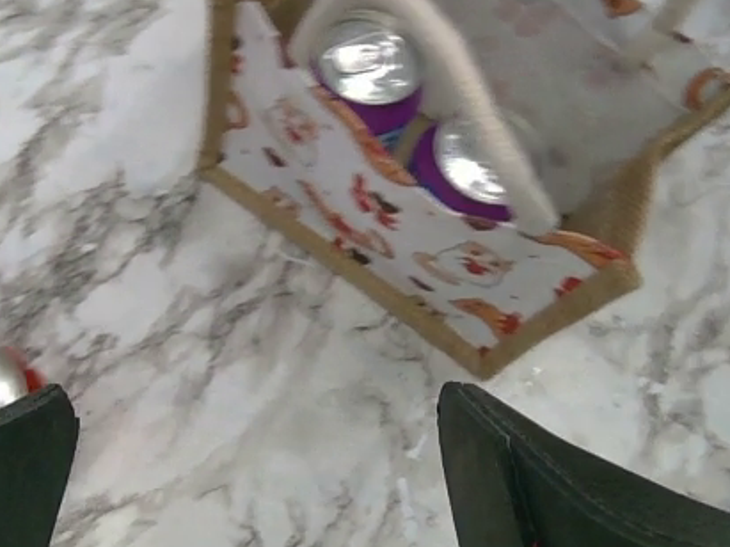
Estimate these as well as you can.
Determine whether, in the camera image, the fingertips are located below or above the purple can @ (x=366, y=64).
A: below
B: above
A

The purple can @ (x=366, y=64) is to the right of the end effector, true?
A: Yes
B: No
A

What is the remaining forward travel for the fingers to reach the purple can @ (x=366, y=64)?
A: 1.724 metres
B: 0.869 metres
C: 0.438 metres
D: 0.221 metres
D

